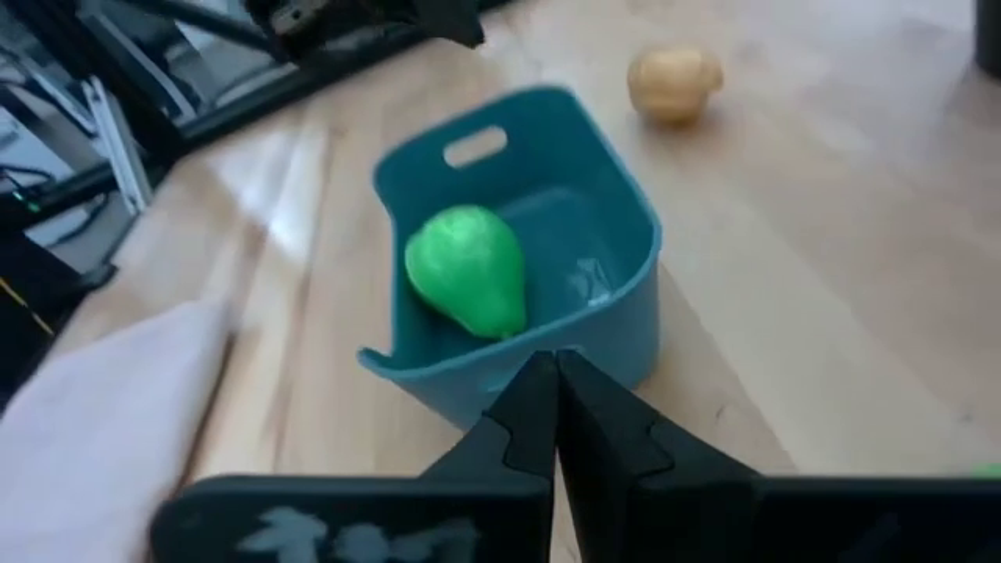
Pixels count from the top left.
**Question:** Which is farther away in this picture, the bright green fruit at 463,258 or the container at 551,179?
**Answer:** container

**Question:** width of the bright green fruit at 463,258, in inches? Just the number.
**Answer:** 1.9

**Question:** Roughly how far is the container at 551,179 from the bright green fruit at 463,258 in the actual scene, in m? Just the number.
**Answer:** 0.089

